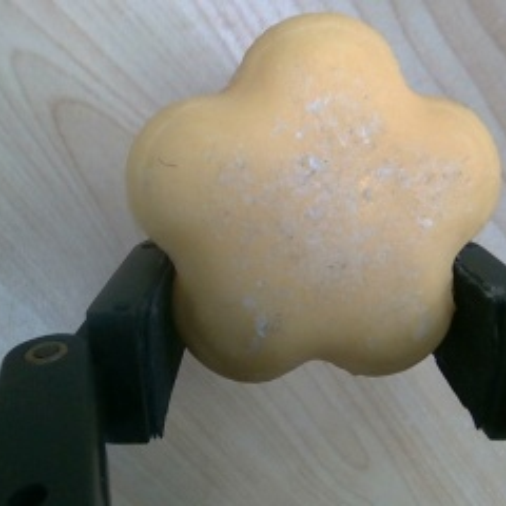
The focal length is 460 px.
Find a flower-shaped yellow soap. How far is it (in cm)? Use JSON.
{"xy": [313, 176], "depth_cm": 6.6}
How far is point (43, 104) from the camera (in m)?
0.120
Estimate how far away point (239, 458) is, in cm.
15.1
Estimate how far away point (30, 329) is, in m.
0.133
